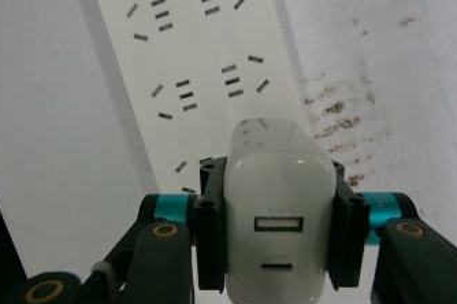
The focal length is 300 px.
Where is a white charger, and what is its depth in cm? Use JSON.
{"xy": [277, 232], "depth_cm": 8.4}
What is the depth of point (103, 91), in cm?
18.9
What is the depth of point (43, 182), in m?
0.204
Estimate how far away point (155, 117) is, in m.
0.159
